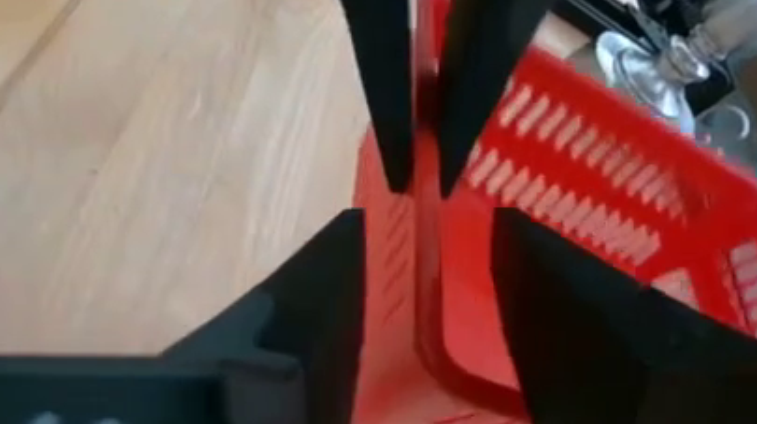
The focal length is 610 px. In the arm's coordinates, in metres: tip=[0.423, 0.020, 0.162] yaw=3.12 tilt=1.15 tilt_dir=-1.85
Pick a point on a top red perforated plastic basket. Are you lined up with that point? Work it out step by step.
Top red perforated plastic basket: pixel (576, 161)
Spot straight below the gripper: (417, 242)
Error right in the picture ≈ 0.088 m
Error up in the picture ≈ 0.073 m
Picture right, in the arm's axes = (cos(yaw), sin(yaw)) = (cos(3.12), sin(3.12)) = (-1.000, 0.022)
Picture up, in the arm's axes = (-sin(yaw), cos(yaw)) = (-0.022, -1.000)
Move = error right × picture right + error up × picture up = 0.088 × (-1.000, 0.022) + 0.073 × (-0.022, -1.000) = (-0.090, -0.071) m
Target = tip + move = (0.423, 0.020) + (-0.090, -0.071) = (0.333, -0.051) m
Length of the move = √((-0.090)² + (-0.071)²) = 0.115 m
Lined up (within 0.02 m)? 0.115 ≥ 0.02, so no
